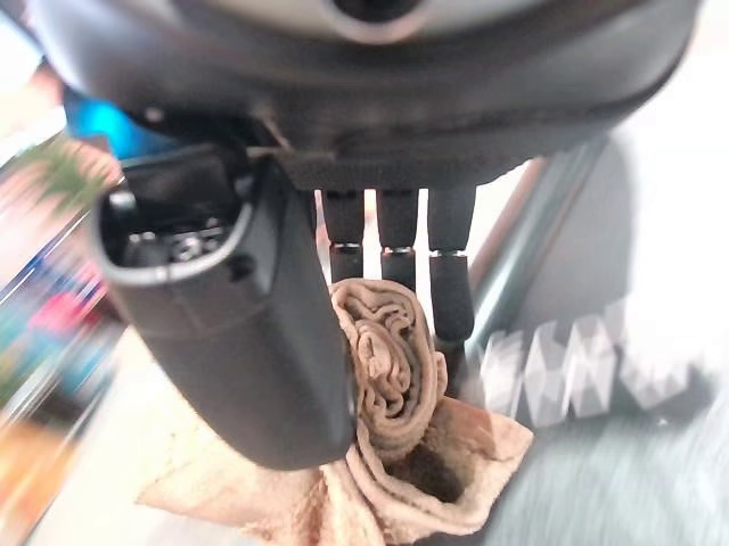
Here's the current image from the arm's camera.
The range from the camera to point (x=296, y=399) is 8 cm.
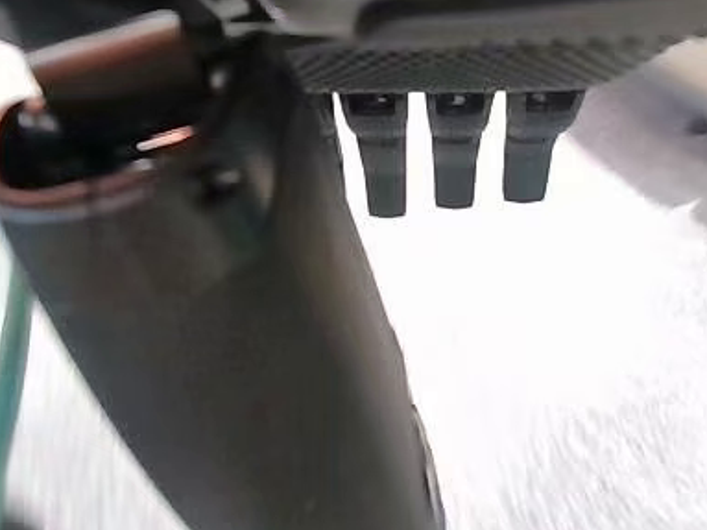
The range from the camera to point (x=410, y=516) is 10 cm.
